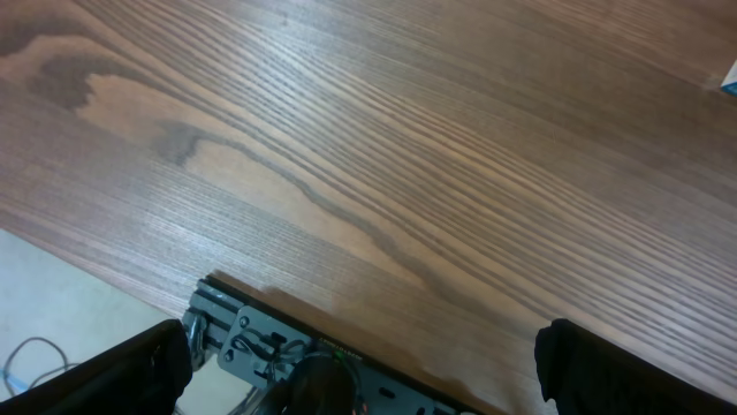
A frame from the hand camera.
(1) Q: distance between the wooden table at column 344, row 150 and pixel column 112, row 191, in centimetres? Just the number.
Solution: 24.0
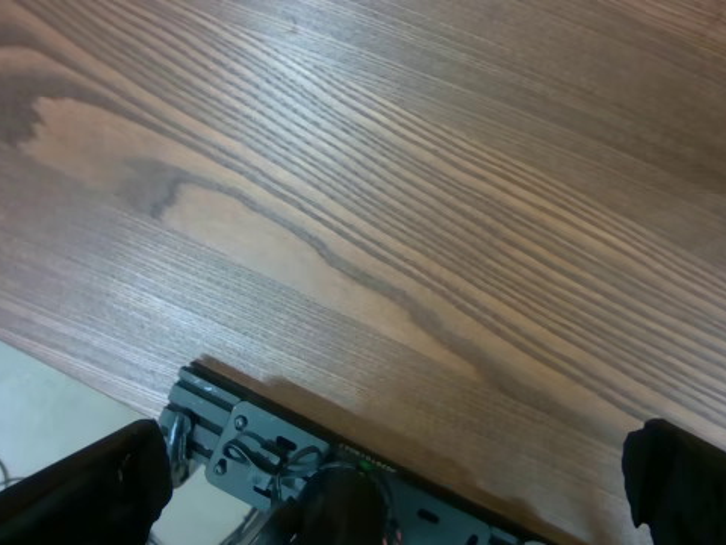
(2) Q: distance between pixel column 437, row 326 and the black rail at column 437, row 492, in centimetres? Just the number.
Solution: 11.3
